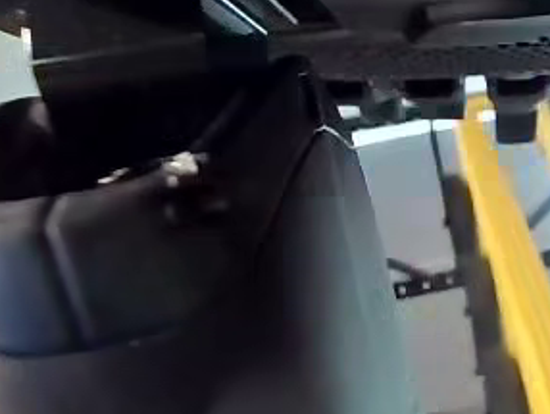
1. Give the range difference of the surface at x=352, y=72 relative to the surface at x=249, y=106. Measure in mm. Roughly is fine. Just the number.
27
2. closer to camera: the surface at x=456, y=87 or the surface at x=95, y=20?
surface at x=95, y=20
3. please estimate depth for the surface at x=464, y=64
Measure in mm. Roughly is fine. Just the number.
85
